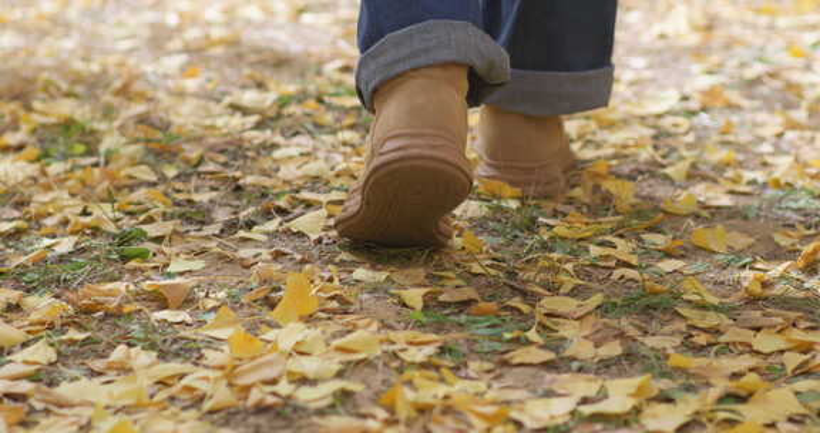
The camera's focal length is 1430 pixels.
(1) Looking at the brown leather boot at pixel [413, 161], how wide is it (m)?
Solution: ~0.10 m
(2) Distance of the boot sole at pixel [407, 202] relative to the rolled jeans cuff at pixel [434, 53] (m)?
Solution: ~0.14 m
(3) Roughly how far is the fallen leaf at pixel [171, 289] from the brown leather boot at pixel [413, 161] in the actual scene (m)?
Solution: ~0.26 m
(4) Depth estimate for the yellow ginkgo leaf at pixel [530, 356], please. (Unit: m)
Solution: ~1.23 m
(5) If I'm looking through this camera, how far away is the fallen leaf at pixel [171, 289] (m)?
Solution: ~1.34 m
